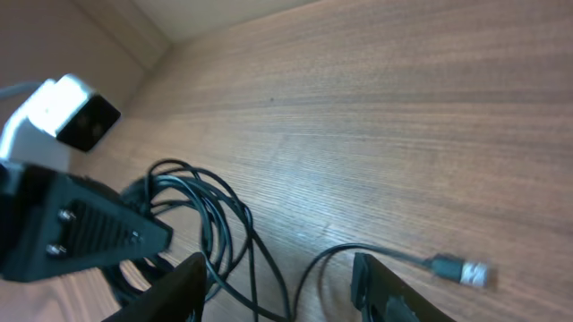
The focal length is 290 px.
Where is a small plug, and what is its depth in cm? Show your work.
Position in the image: (450, 267)
Edge pixels: (456, 282), (461, 258)
Apparent span = sqrt((461 - 456)^2 + (282 - 258)^2) = 25 px
True span ≈ 1.6 cm
Distance from the camera = focal length * true span / apparent span = 290 * 1.6 / 25 = 18.6 cm
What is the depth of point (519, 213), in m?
0.188
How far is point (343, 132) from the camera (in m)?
0.307
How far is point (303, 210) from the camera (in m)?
0.280
